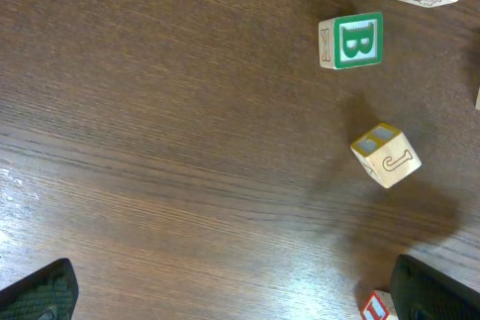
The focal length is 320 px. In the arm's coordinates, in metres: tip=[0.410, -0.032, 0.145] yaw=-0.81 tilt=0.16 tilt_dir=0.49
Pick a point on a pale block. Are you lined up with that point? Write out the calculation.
Pale block: pixel (384, 151)
Going straight down, the gripper lands at: (226, 145)
Error right in the image ≈ 0.107 m
Error up in the image ≈ 0.003 m
Image right, in the arm's axes = (cos(yaw), sin(yaw)) = (cos(-0.81), sin(-0.81)) = (0.689, -0.724)
Image up, in the arm's axes = (-sin(yaw), cos(yaw)) = (0.724, 0.689)
Move = error right · image right + error up · image up = 0.107 · (0.689, -0.724) + 0.003 · (0.724, 0.689) = (0.076, -0.075) m
New position = tip + move = (0.410, -0.032) + (0.076, -0.075) = (0.486, -0.107) m
Distance to move = √(0.076² + (-0.075)²) = 0.107 m
Lined up (within 0.02 m)? 0.107 ≥ 0.02, so no
